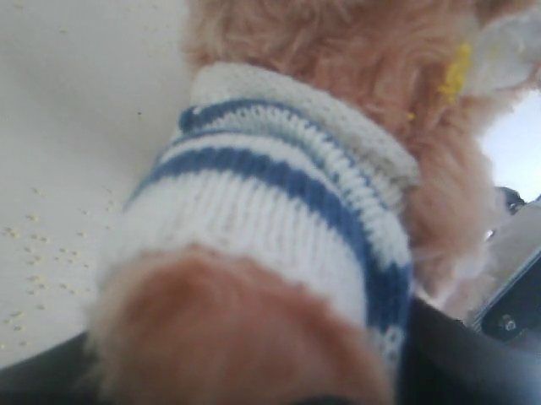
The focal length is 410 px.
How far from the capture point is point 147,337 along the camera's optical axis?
64 mm

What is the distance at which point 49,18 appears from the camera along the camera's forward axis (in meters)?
0.177

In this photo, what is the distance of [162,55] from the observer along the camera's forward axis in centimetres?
23.8

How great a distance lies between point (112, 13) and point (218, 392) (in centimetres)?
19.9

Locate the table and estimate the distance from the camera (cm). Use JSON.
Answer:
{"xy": [50, 126], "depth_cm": 17.7}

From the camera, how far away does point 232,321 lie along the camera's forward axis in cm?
6.2

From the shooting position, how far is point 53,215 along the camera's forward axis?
179 millimetres

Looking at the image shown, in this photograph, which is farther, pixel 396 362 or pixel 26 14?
pixel 26 14

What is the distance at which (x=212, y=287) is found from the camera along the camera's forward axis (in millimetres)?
64

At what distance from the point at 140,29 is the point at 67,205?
4.02 inches

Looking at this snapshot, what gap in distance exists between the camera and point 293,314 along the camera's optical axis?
65mm

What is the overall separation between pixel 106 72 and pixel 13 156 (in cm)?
6.2

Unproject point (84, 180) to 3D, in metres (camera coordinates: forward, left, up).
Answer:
(0.192, 0.084, 0.001)

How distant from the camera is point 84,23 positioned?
0.192 m

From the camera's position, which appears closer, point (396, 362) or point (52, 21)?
point (396, 362)

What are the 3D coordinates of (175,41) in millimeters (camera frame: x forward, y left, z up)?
(248, 56, 84)

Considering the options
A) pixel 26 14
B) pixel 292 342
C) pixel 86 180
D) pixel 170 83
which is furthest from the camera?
pixel 170 83

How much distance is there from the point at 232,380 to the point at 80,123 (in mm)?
163
